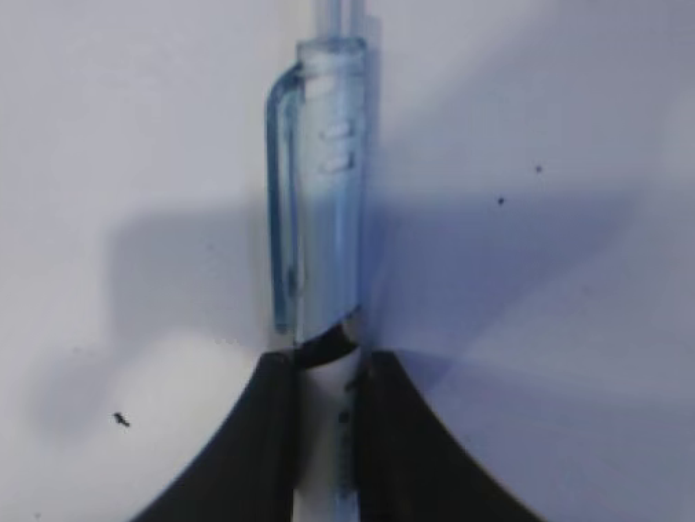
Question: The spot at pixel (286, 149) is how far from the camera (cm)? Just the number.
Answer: 10.2

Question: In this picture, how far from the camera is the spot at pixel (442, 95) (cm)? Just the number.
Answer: 10.6

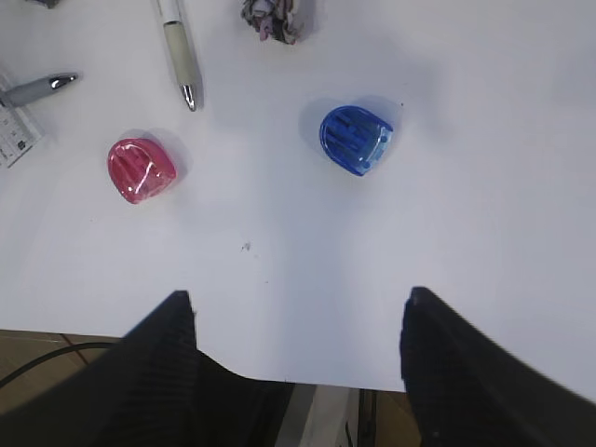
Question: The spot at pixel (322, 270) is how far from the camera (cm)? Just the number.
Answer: 30.5

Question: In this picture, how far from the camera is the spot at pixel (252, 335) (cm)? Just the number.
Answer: 32.2

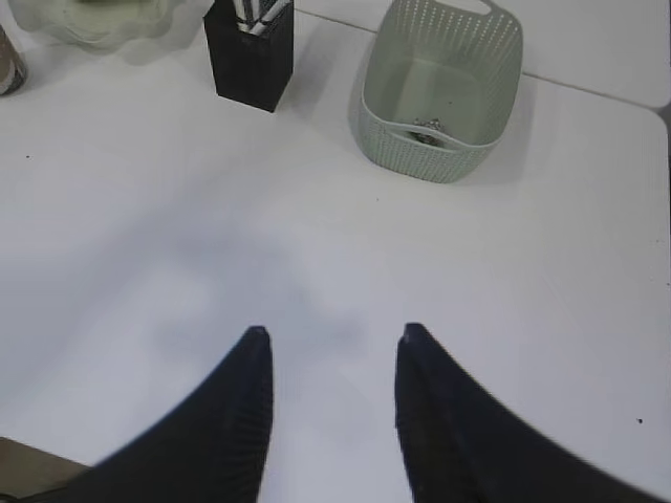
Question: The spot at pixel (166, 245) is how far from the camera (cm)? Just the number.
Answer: 51.7

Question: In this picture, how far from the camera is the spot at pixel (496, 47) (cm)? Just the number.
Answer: 60.7

